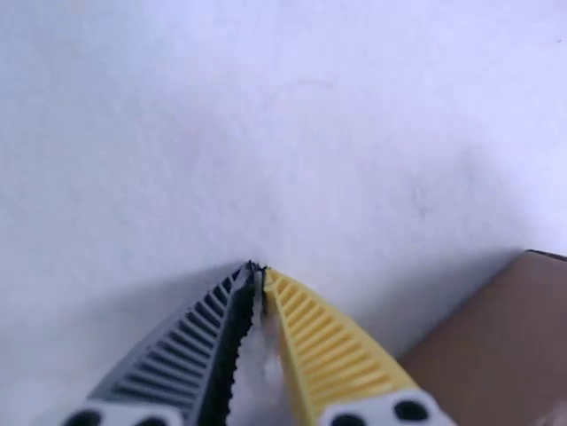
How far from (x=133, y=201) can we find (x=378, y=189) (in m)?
0.086

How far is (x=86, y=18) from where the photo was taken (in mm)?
125

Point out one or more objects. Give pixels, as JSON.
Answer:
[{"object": "box", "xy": [505, 329]}]

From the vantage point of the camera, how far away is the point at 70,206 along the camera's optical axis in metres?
0.133

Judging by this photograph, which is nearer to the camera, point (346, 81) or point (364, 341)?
point (364, 341)

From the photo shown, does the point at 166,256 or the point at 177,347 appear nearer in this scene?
the point at 177,347

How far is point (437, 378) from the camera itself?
13.9 cm

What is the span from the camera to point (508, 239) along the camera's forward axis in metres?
0.155

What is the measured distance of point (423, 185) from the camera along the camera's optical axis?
0.484 ft

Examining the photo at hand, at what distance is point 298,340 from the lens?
0.334ft

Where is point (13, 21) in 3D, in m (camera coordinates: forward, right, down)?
(0.123, -0.083, -0.060)

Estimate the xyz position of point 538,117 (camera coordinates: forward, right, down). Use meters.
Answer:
(0.150, 0.095, -0.037)

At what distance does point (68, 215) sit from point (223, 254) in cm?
5.3

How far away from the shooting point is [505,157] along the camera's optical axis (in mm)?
150

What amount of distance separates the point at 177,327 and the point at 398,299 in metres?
0.088

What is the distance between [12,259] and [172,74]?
3.19 inches

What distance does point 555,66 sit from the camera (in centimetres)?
14.8
